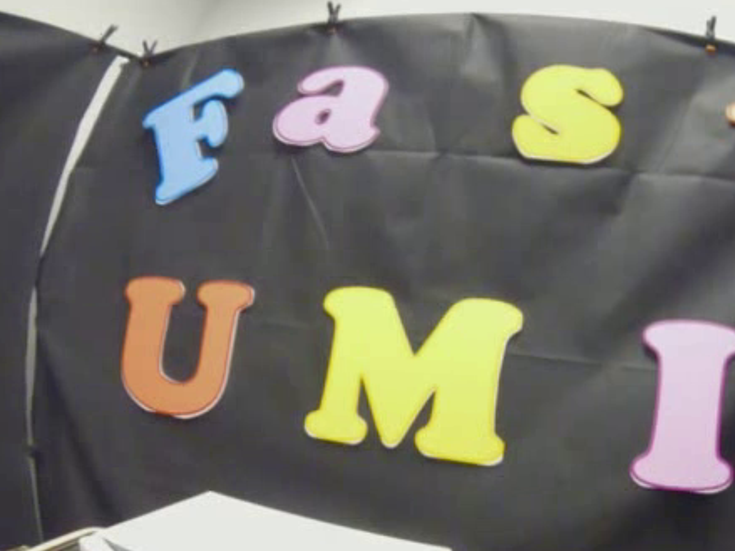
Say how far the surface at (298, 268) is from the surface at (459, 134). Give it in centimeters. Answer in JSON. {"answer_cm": 40.7}
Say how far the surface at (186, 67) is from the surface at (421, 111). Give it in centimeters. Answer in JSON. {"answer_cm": 68.6}
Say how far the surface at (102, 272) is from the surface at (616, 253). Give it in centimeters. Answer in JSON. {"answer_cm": 109.1}
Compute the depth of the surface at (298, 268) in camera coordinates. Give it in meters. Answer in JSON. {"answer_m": 1.014}
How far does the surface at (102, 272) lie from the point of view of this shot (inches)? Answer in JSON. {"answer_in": 46.2}
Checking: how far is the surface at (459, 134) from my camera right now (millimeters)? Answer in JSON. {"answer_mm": 973}
